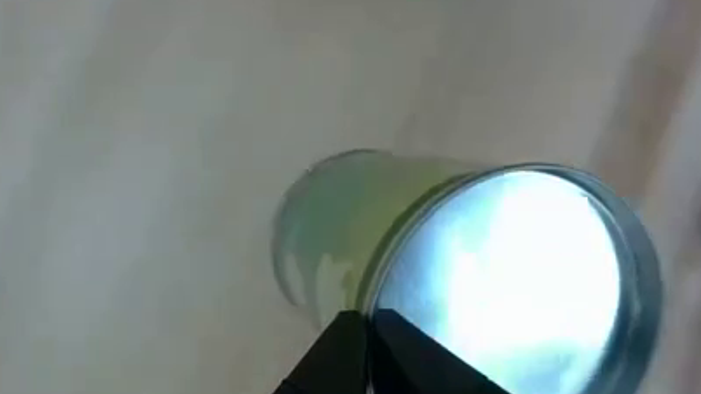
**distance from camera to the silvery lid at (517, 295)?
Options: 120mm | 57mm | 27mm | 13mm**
120mm

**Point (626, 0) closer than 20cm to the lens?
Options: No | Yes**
No

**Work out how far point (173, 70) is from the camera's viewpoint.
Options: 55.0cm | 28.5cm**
28.5cm

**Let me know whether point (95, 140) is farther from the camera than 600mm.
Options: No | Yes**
No

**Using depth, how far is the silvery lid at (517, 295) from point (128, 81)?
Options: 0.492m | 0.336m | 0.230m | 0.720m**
0.230m

